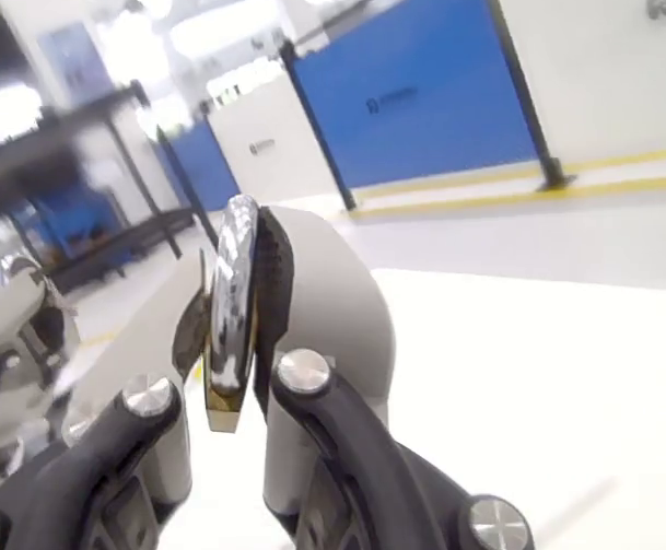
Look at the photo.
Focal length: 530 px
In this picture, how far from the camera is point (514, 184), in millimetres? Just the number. 2732
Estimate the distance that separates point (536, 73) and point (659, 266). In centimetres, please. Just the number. 108
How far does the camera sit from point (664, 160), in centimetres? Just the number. 219
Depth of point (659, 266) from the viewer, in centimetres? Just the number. 165
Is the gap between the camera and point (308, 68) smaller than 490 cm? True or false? true
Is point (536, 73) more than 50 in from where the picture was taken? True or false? true
